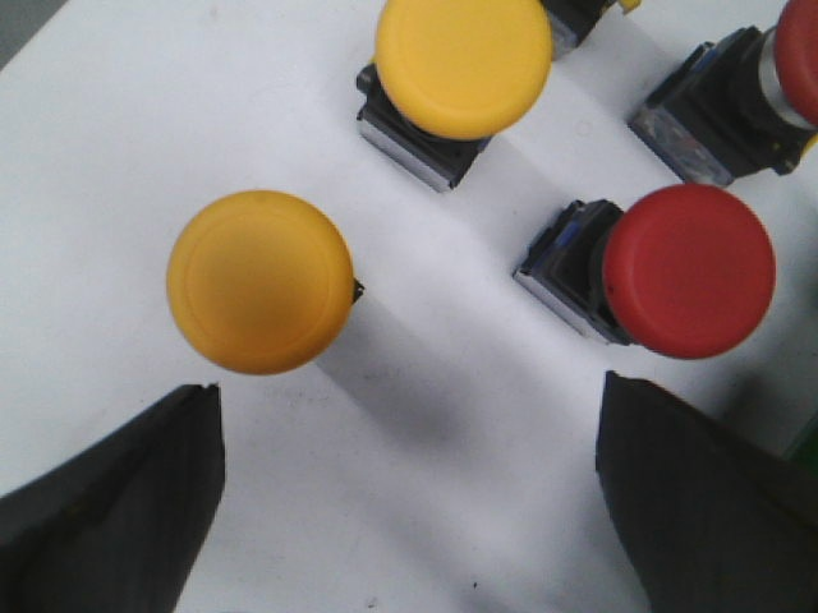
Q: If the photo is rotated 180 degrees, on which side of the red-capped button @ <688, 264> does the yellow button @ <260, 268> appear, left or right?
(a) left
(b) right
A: b
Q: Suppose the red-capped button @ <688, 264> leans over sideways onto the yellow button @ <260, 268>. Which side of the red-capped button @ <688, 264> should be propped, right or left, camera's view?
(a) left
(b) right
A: a
